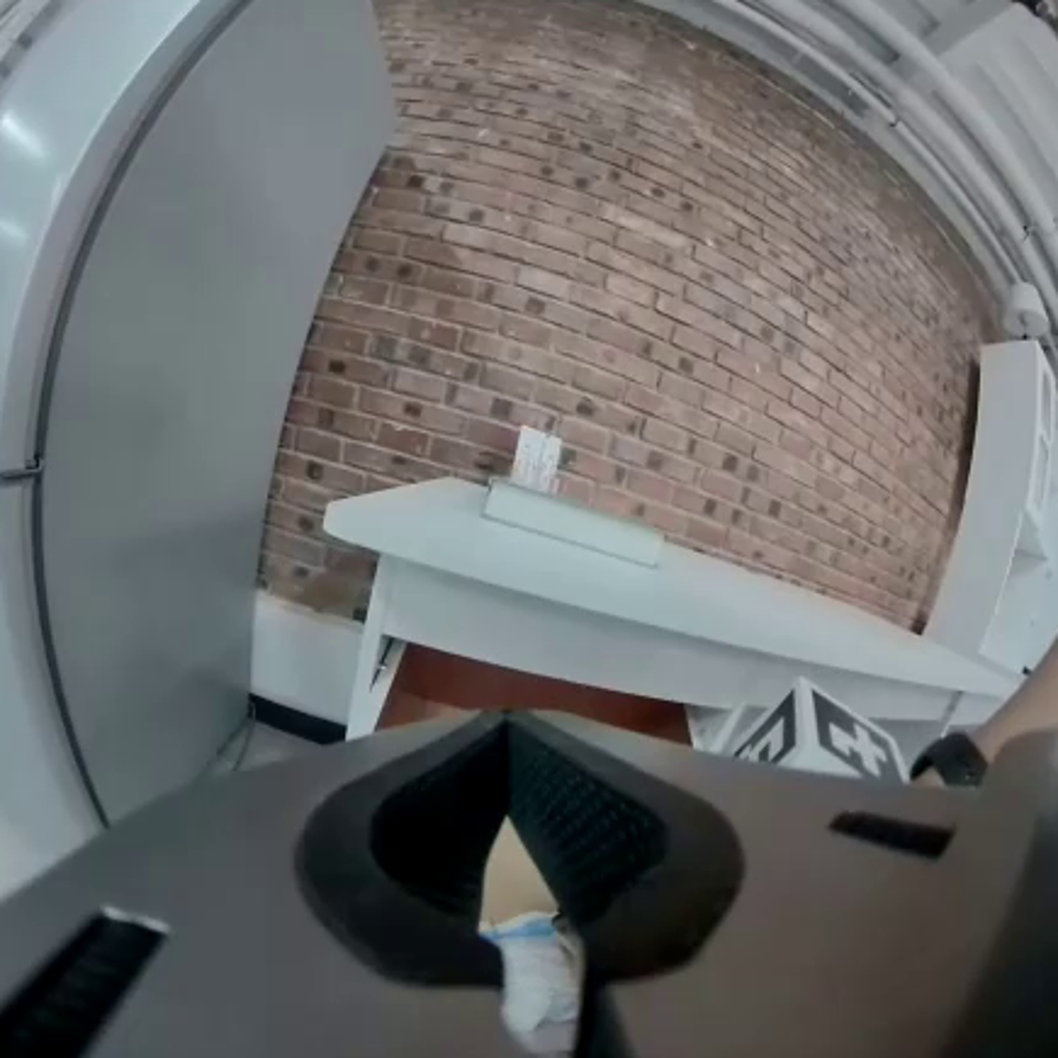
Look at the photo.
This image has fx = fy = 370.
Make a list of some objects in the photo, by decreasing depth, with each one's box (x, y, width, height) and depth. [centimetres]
1. white card: [511, 426, 36, 65], 68.7 cm
2. white table: [323, 479, 691, 258], 19.4 cm

